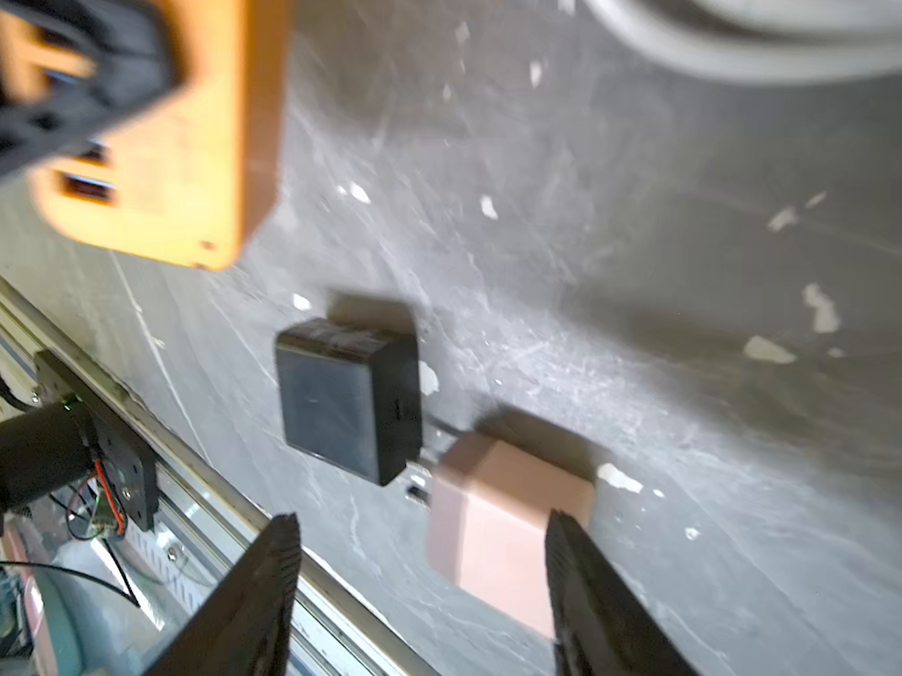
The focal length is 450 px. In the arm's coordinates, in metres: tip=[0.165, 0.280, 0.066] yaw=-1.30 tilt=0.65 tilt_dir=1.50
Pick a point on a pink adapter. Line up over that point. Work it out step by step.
Pink adapter: at (501, 525)
Going straight down, the gripper lands at: (529, 407)
Error right in the image ≈ 0.004 m
Error up in the image ≈ -0.021 m
Image right, in the arm's axes = (cos(yaw), sin(yaw)) = (cos(-1.30), sin(-1.30)) = (0.267, -0.964)
Image up, in the arm's axes = (-sin(yaw), cos(yaw)) = (0.964, 0.267)
Move = error right × image right + error up × image up = 0.004 × (0.267, -0.964) + (-0.021) × (0.964, 0.267) = (-0.019, -0.009) m
Target = tip + move = (0.165, 0.280) + (-0.019, -0.009) = (0.146, 0.271) m
Distance to move = √((-0.019)² + (-0.009)²) = 0.021 m
Lined up before moving (within 0.02 m)? 0.021 ≥ 0.02, so no
